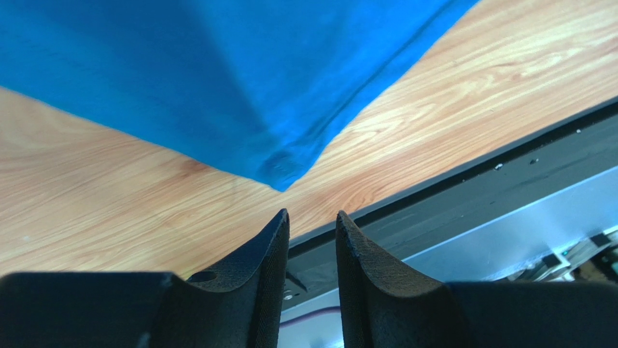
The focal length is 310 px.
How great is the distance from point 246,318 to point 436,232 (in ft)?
1.023

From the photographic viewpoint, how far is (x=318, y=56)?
0.128 m

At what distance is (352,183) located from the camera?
0.216 metres

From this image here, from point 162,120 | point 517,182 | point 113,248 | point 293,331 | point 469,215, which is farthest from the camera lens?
point 293,331

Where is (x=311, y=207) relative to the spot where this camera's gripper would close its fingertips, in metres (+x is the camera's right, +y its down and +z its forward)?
(-0.001, 0.002, 0.074)

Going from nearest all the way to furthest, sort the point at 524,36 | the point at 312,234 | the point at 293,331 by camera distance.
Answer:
the point at 524,36, the point at 312,234, the point at 293,331

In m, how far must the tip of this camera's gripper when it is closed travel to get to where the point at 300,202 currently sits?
0.065

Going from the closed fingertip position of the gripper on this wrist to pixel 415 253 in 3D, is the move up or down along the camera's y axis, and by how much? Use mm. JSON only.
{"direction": "down", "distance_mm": 69}

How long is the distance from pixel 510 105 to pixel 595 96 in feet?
0.273

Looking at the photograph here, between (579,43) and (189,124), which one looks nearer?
(189,124)

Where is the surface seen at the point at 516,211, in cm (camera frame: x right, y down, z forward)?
(23.4, 3.9, 35.8)

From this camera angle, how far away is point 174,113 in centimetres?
12.8

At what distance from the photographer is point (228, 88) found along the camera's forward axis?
0.127 meters

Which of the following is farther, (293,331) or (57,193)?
(293,331)

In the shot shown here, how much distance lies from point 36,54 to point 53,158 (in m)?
0.049

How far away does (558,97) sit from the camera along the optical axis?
213 mm

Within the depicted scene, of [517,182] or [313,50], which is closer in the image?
[313,50]

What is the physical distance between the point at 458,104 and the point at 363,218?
120mm

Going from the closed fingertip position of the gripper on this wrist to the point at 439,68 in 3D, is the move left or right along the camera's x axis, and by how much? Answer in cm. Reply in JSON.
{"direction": "right", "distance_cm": 6.4}

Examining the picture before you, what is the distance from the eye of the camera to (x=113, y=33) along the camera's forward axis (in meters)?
0.099

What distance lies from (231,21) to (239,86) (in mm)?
26

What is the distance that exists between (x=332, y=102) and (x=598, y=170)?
0.355m

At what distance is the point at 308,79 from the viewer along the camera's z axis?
0.443 ft

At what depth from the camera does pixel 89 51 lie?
101 mm

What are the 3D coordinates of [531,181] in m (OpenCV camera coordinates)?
(0.214, 0.004, 0.304)

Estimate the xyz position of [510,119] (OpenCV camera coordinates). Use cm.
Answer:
(13.7, -4.0, 21.6)

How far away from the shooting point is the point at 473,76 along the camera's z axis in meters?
0.170
